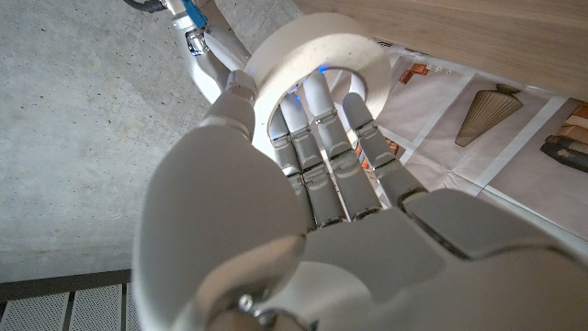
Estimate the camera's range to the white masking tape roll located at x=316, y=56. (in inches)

roughly 4.6 inches

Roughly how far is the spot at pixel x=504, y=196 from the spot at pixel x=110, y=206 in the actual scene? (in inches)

roughly 53.8 inches

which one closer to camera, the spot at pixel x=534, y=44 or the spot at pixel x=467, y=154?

the spot at pixel x=534, y=44

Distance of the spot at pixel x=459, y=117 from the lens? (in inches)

roughly 17.8 inches

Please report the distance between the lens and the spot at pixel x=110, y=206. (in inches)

roughly 37.1 inches

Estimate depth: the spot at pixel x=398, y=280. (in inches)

roughly 2.0 inches

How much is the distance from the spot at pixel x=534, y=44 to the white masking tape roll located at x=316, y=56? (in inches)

roughly 17.2 inches

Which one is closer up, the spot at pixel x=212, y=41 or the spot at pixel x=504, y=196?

the spot at pixel x=212, y=41

